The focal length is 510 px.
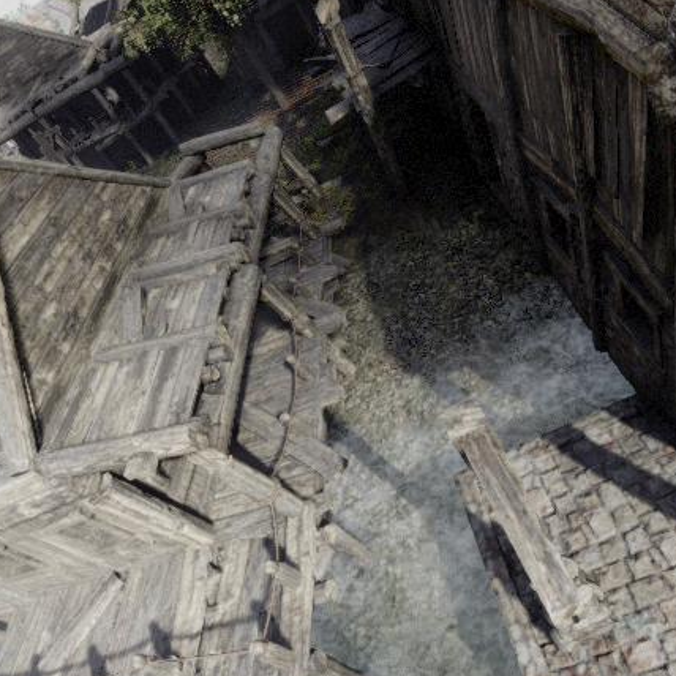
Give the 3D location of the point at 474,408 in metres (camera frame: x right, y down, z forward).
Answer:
(0.97, 0.51, 3.44)

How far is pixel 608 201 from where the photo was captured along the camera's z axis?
6360 mm

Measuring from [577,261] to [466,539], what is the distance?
5430 millimetres

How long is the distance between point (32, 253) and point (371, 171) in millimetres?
9679

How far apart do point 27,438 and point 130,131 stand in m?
27.3

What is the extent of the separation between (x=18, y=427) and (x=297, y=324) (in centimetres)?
560

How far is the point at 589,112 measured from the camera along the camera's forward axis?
5868mm

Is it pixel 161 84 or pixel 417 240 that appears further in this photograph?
pixel 161 84

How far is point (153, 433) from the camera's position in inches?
297

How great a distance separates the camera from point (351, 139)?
18.0m

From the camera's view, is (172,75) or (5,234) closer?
(5,234)

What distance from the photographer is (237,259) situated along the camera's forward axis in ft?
34.9

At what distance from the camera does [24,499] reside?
842 cm

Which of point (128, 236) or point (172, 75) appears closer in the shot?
point (128, 236)

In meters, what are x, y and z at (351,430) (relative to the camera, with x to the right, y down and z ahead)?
(0.37, 2.27, 12.04)

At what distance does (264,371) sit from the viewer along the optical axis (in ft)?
39.6

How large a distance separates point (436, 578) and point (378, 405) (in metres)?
4.32

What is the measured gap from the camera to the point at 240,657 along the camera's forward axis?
768 cm

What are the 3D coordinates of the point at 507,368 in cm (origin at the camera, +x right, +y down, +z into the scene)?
(377, 71, 1074)

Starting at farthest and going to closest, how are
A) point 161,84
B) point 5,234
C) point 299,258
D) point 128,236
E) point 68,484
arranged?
point 161,84 → point 299,258 → point 128,236 → point 5,234 → point 68,484

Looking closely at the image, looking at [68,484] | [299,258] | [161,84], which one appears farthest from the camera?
[161,84]

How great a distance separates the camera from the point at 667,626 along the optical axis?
220 inches

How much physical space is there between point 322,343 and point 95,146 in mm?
29139
